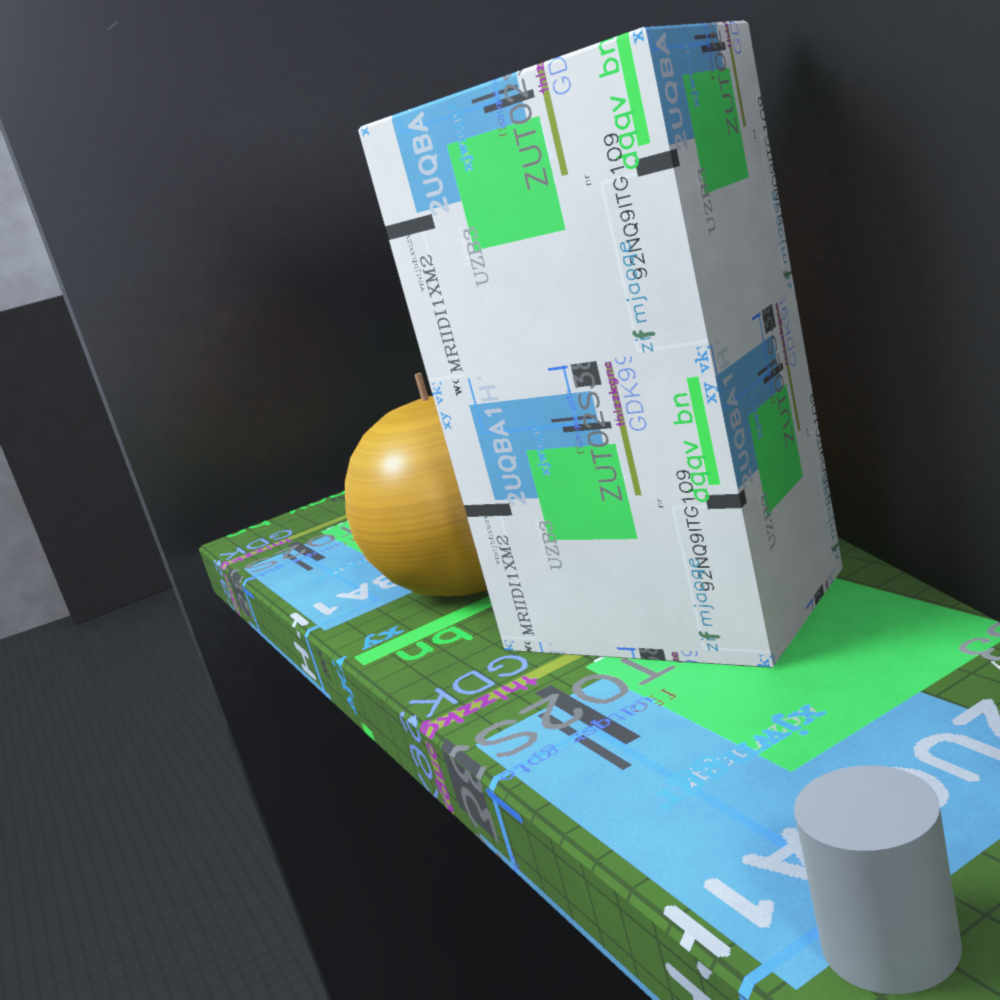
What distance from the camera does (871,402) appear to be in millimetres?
306

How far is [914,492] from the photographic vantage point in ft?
0.976

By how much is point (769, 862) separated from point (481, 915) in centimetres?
62.9

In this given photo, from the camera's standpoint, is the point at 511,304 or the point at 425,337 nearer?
the point at 511,304

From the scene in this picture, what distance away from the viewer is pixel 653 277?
25.8cm

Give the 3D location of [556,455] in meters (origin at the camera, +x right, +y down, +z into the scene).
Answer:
(0.016, -0.013, 0.295)

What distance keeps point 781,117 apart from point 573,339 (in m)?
0.100

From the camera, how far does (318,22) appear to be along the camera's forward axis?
2.090ft

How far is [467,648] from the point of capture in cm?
34.7

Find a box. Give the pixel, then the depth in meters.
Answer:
[617, 347], 0.271 meters

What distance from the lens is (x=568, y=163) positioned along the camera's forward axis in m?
0.259

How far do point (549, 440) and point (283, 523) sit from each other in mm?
306

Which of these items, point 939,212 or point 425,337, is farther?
point 425,337

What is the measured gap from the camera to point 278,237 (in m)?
0.643

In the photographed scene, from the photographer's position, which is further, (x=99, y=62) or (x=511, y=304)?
(x=99, y=62)

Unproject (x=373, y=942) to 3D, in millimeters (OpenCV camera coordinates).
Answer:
(-92, 320, 744)

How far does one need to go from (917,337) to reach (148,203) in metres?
0.478

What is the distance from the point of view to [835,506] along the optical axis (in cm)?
35.1
